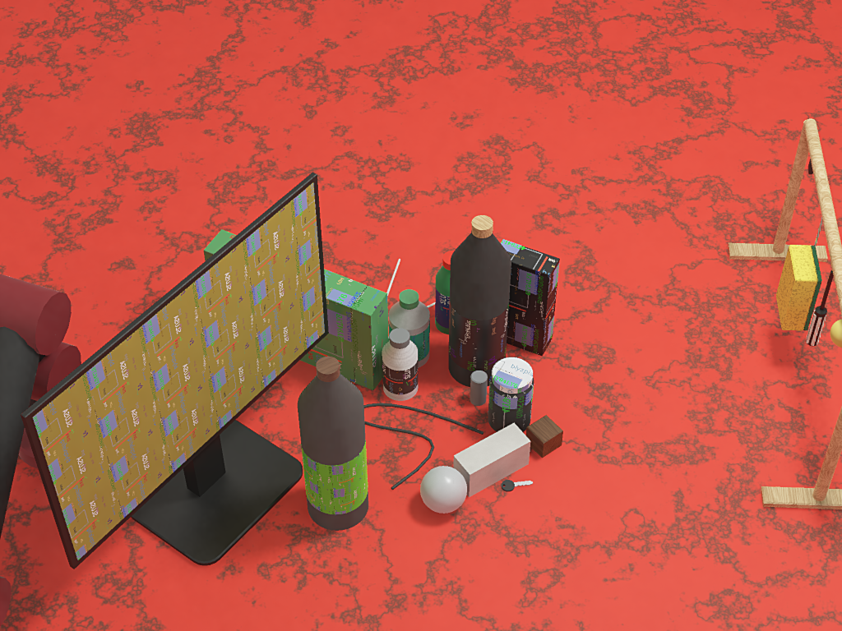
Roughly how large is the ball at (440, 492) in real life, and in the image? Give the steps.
Physical size ≈ 6.5 cm
Edges: (427, 506), (460, 473)
Size in pixels = √((460 − 427)² + (506 − 473)²) = 47 px
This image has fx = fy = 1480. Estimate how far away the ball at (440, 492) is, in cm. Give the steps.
Distance from the camera = focal length × physical size ÷ size in pixels = 1480 × 6.5 ÷ 47 = 204.7 cm
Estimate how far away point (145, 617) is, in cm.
200.6
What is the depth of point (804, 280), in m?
2.151
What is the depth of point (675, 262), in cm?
245.4
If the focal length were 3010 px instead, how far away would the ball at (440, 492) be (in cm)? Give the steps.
Distance from the camera = focal length × physical size ÷ size in pixels = 3010 × 6.5 ÷ 47 = 416.3 cm
